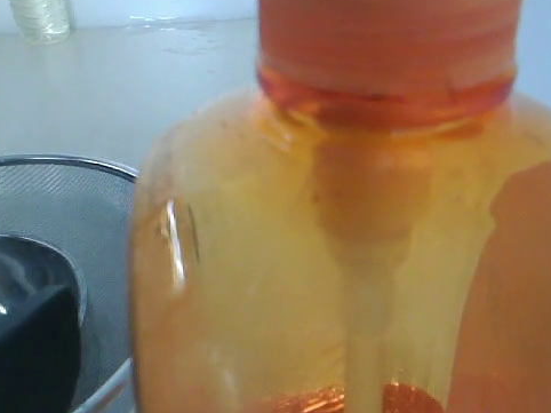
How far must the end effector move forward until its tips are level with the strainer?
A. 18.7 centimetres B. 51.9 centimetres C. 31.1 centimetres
A. 18.7 centimetres
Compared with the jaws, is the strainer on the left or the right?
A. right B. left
B. left
